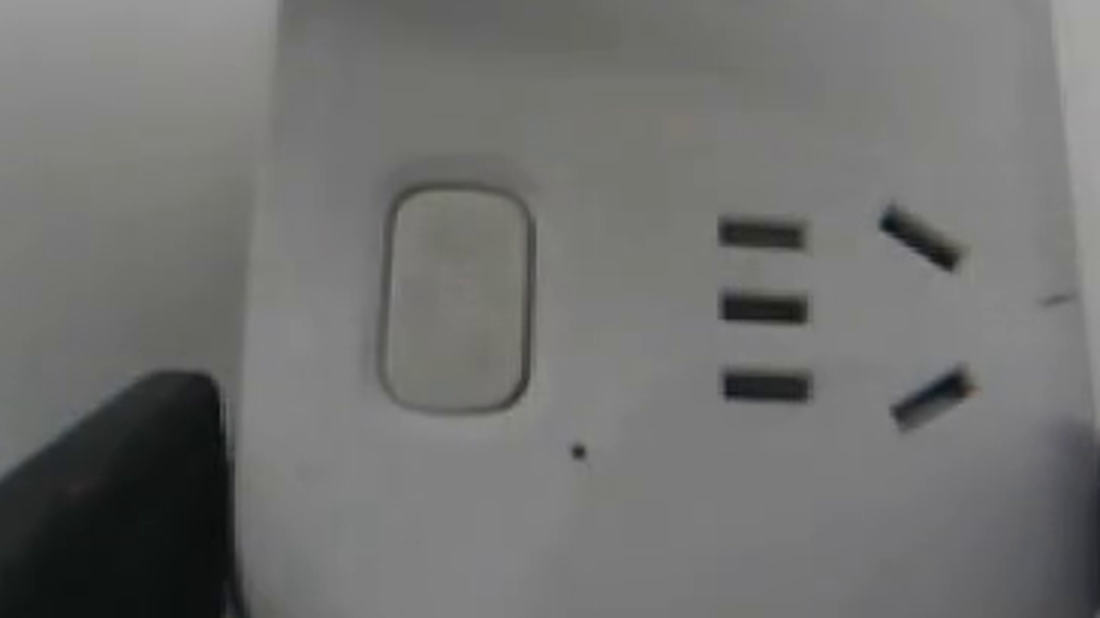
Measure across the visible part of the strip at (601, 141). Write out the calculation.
Real size: about 6.9 cm
Edge pixels: (269, 141), (1062, 141)
Size in pixels = 1062 - 269 = 793 px
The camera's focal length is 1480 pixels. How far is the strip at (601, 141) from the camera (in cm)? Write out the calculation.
Depth = focal length * real size / size in pixels = 1480 * 6.9 / 793 = 12.9 cm
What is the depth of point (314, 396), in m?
0.111
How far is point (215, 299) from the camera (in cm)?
14.0
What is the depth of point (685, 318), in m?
0.119
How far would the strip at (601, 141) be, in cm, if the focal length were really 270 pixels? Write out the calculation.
Depth = focal length * real size / size in pixels = 270 * 6.9 / 793 = 2.3 cm
